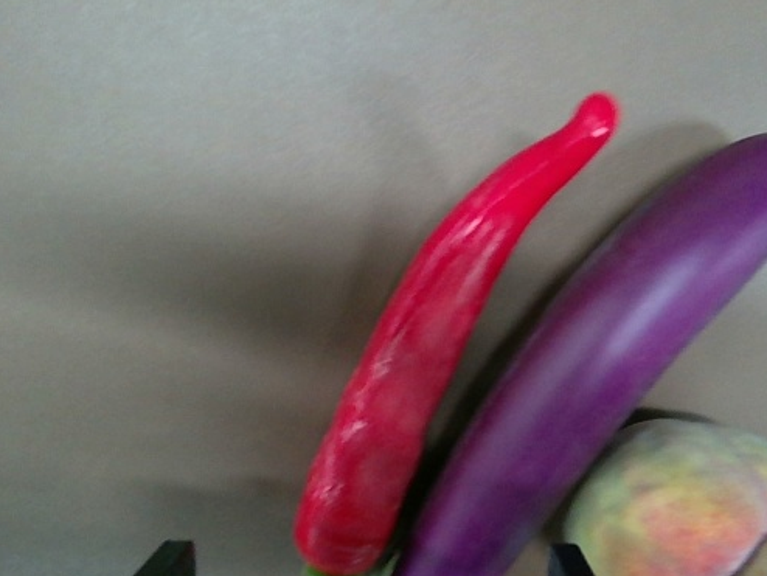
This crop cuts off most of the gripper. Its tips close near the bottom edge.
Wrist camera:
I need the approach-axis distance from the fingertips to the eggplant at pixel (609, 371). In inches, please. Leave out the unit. 0.2
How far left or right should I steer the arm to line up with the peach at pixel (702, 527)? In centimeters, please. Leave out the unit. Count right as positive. +9.0
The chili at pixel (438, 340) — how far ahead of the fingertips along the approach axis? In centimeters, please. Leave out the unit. 1.2
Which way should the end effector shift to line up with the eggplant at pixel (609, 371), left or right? right
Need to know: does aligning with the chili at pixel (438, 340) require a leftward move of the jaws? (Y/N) N
